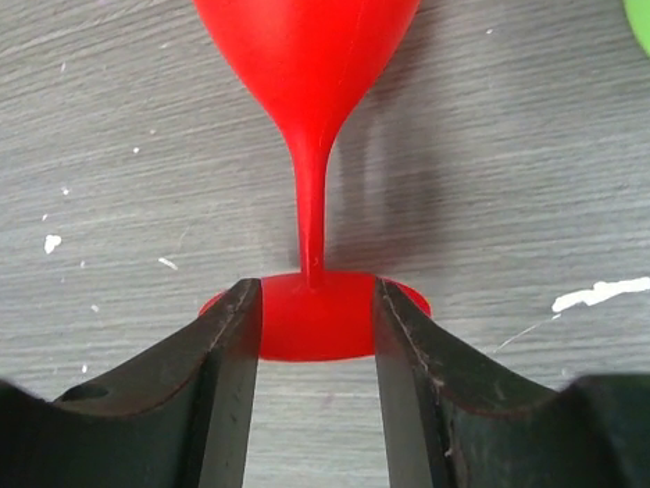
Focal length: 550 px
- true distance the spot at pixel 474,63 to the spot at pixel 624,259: 82 millimetres
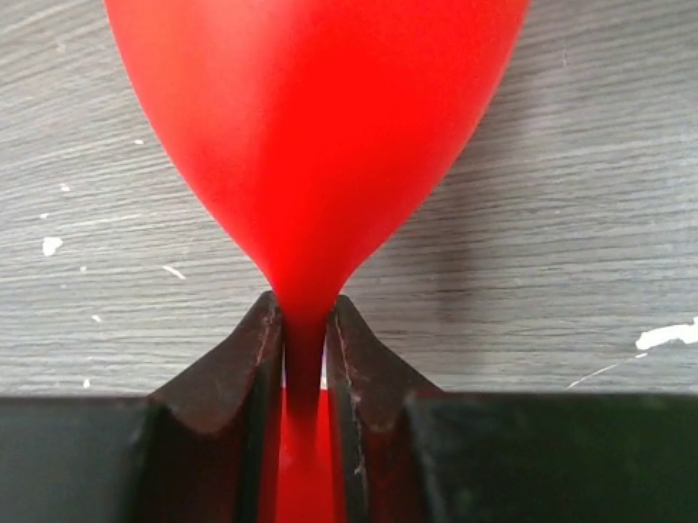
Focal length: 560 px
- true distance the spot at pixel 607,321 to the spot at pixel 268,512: 111 millimetres
